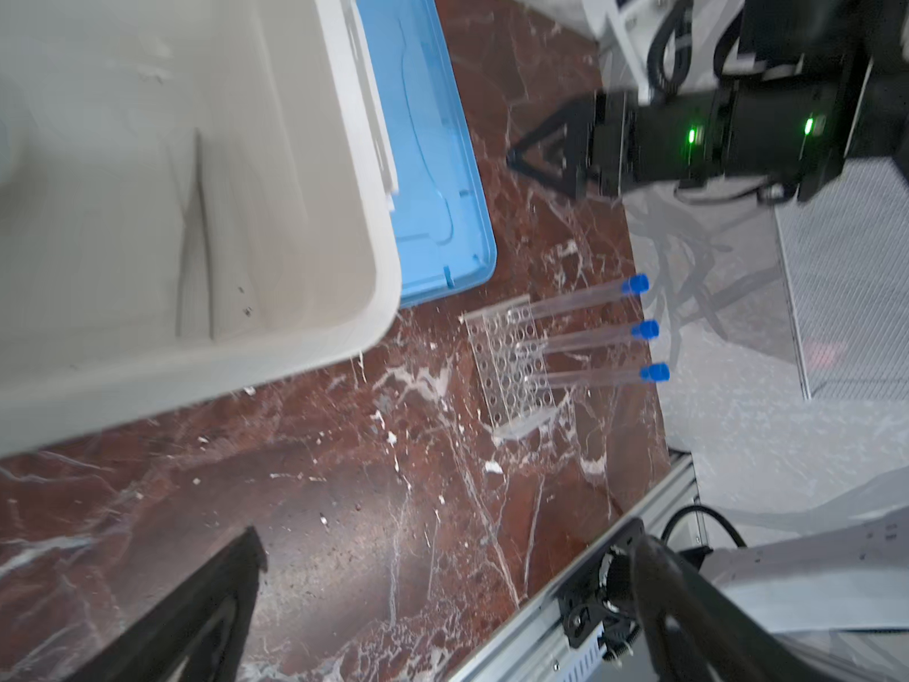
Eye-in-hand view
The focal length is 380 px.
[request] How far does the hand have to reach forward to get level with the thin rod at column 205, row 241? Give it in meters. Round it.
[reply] 0.22 m.
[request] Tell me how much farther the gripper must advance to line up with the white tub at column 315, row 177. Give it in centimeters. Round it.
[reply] 14 cm.
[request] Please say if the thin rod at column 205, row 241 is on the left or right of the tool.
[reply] Left.
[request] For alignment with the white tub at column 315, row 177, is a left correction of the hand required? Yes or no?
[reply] Yes.
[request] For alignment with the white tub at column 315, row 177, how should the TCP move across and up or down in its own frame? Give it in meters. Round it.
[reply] Left: 0.06 m; up: 0.07 m.
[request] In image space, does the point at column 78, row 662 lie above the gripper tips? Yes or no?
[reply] No.
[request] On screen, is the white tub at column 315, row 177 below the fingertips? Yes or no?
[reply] No.
